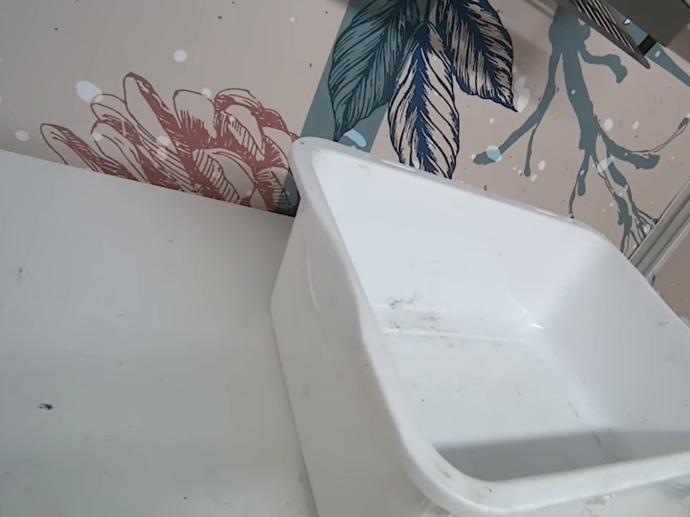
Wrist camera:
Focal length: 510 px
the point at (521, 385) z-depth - 54 cm.
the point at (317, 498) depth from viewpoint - 34 cm.
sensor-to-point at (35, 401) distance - 35 cm.
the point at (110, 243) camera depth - 48 cm.
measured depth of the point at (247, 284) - 50 cm.
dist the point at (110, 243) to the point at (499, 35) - 45 cm.
